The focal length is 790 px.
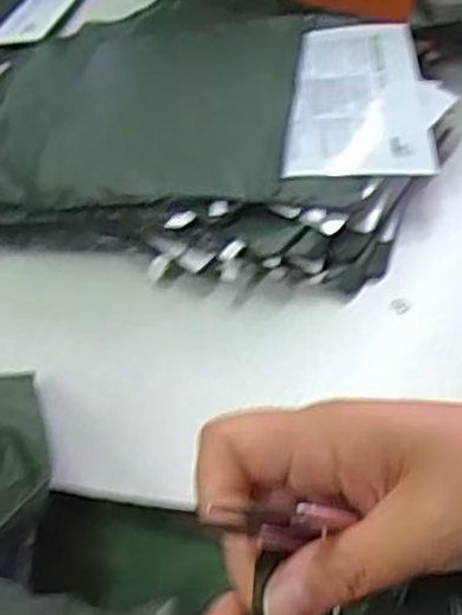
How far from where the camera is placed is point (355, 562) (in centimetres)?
22.3

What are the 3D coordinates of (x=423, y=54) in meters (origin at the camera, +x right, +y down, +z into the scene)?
(0.202, -0.264, 0.835)

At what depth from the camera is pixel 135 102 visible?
0.74m

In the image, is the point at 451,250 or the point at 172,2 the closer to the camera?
the point at 451,250

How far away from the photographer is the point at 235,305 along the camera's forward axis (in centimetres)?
62.9

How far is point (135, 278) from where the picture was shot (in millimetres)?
673

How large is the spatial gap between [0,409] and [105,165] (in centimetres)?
29.5

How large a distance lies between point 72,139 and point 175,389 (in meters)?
0.28

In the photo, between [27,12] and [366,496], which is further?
[27,12]

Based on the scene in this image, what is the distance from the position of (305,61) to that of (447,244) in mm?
228

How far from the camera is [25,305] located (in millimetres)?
650

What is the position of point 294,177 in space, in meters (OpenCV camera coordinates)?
(0.053, -0.105, 0.650)

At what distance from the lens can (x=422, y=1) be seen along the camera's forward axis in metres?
0.80

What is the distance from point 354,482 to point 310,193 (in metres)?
0.44

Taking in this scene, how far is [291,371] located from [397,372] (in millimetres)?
81

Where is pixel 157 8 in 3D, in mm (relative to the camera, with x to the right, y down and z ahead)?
(-80, -335, 927)

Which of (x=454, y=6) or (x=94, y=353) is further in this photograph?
(x=454, y=6)

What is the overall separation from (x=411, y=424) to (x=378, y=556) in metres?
0.04

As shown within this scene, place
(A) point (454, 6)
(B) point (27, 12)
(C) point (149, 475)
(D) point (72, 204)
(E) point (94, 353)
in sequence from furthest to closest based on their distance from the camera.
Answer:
(B) point (27, 12)
(A) point (454, 6)
(D) point (72, 204)
(E) point (94, 353)
(C) point (149, 475)

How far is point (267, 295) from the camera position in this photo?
635 mm

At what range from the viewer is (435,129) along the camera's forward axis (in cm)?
74.2

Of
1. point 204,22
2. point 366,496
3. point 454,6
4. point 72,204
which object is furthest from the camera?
point 204,22

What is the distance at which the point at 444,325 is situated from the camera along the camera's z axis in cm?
60.7
